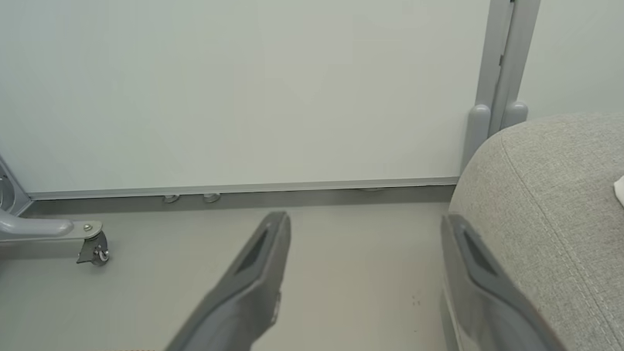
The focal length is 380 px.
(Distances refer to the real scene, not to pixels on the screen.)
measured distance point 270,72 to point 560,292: 550 mm
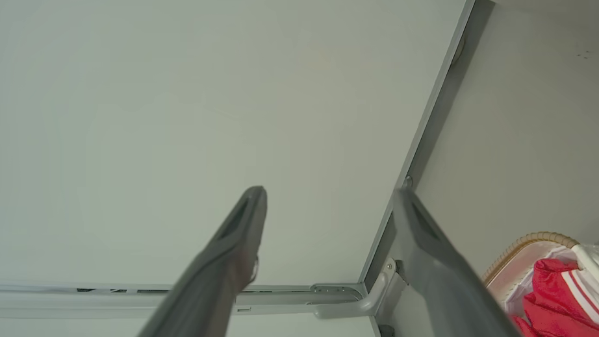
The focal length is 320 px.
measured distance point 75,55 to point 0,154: 295 mm
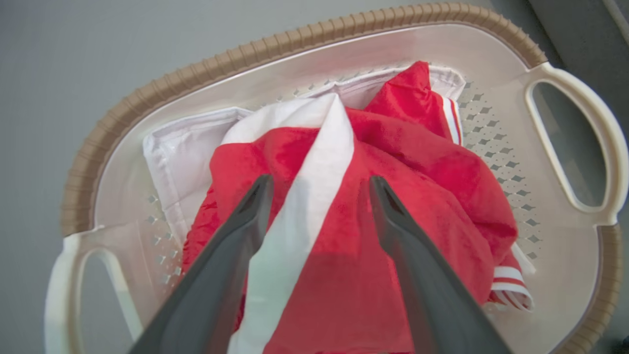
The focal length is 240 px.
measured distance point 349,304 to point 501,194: 114 mm
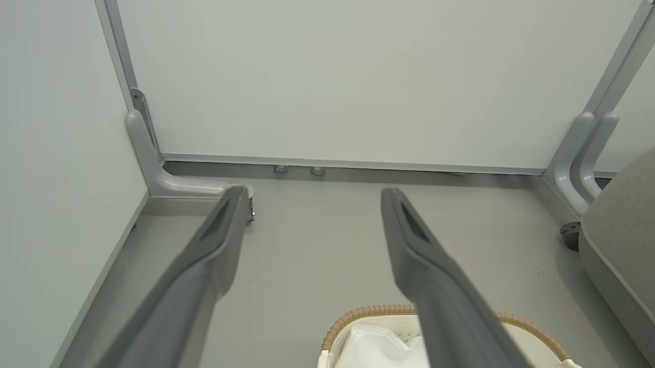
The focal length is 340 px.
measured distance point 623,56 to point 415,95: 418 mm
